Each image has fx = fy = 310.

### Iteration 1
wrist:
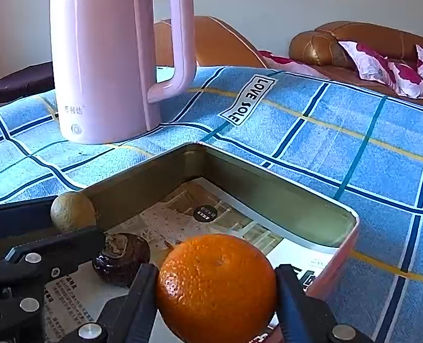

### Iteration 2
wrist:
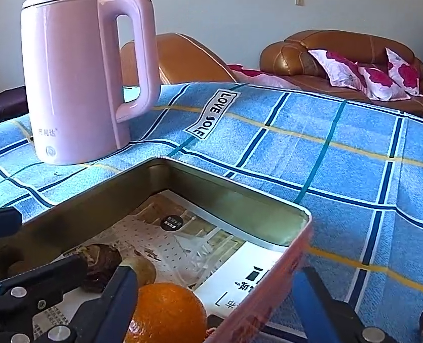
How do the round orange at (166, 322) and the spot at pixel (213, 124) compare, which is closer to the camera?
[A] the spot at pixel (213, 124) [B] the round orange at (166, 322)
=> B
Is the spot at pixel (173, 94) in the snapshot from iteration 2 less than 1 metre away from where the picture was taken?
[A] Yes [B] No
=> A
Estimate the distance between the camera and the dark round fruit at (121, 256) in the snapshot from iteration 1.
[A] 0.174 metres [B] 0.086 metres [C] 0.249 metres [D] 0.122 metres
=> A
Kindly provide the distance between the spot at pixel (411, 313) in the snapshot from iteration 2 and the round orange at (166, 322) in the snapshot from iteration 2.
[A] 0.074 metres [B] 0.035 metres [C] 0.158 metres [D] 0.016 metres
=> C
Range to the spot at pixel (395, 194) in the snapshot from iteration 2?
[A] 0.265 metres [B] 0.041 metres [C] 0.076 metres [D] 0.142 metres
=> A
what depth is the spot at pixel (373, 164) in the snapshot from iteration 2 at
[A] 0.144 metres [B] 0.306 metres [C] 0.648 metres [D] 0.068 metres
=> B
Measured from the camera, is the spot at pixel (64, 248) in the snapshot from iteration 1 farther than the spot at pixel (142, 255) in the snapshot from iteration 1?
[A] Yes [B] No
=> B
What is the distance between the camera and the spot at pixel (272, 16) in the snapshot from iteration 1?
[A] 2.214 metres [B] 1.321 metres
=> A
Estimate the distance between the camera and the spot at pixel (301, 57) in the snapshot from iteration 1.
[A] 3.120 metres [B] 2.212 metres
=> B
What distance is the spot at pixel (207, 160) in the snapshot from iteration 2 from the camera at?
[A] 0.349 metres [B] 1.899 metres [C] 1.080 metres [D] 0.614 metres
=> A
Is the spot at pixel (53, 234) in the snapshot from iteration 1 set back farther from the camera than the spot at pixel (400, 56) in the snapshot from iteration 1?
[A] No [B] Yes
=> A
